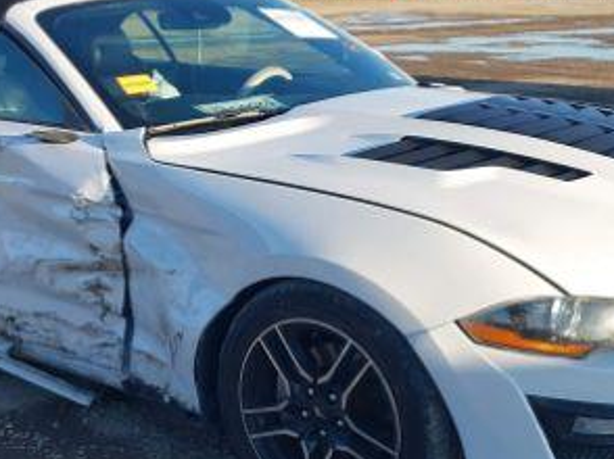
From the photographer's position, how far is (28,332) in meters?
3.72

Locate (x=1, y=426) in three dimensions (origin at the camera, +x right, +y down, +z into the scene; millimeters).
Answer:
(-1088, 701, 3718)

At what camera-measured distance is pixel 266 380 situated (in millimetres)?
3075

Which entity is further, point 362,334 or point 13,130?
point 13,130

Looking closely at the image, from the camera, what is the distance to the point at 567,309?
257 cm

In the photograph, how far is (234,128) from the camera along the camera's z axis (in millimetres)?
3461

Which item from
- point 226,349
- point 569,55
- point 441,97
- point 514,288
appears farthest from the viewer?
point 569,55

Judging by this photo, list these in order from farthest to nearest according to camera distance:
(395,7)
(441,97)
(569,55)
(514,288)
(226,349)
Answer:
(395,7) → (569,55) → (441,97) → (226,349) → (514,288)

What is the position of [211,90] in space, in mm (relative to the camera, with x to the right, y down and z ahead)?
(-338, -489, 3812)

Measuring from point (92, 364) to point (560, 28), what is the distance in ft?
88.2

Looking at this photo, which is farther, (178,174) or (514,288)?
(178,174)

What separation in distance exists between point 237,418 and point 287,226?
62 cm

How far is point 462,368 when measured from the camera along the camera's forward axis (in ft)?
8.59

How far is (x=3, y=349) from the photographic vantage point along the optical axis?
3.85 m

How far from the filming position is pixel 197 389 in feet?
10.6

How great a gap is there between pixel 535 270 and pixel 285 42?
2.02 meters

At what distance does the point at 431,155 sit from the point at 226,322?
0.77 meters

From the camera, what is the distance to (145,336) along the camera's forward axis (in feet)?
11.0

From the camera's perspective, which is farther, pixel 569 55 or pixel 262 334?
pixel 569 55

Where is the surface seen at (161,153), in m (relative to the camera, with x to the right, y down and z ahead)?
(-0.44, -0.23, 3.26)

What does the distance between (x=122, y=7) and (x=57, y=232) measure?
979mm

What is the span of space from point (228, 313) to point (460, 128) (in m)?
0.96

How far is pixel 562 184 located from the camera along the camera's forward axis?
2969mm
